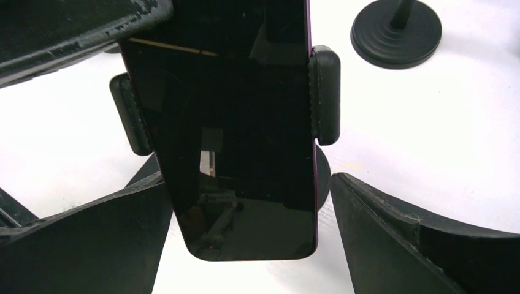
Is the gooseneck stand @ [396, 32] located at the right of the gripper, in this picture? yes
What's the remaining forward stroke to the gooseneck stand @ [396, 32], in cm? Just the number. 25.3
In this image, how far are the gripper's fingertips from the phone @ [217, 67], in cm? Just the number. 7.4
